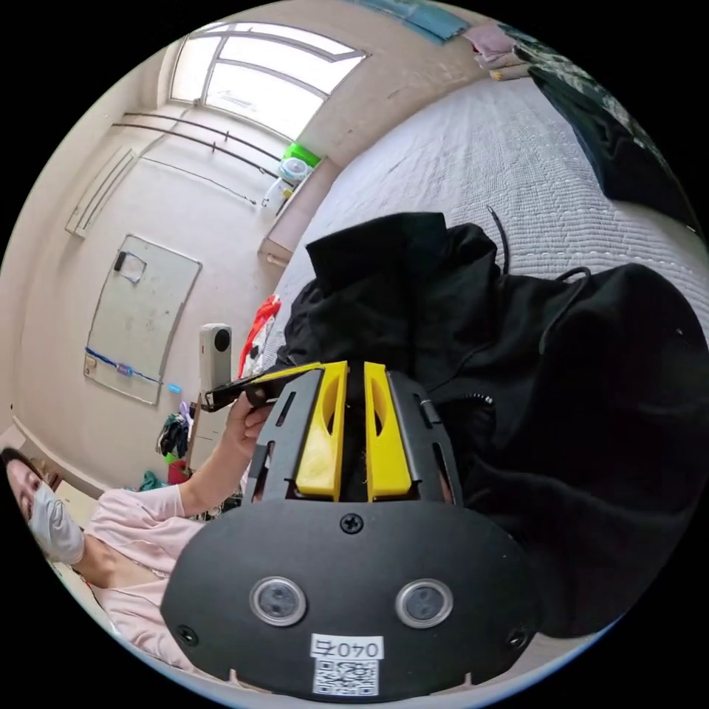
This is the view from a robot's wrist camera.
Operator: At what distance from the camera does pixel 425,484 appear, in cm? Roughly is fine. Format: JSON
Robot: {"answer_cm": 6}
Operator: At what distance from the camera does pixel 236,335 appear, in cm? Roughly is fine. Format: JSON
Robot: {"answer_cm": 179}
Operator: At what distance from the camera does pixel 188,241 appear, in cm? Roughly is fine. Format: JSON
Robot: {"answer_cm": 138}
